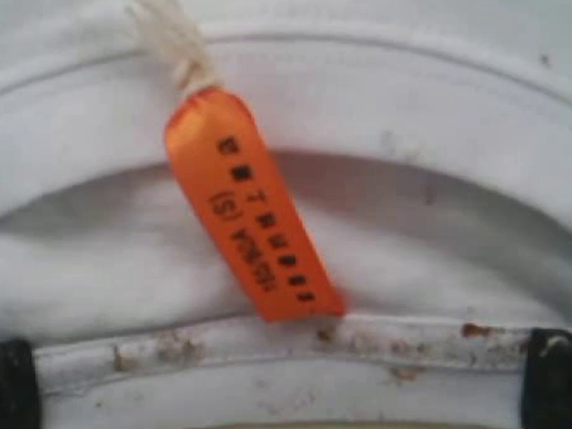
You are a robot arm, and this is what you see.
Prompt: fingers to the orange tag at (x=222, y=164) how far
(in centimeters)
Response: ~5.2 centimeters

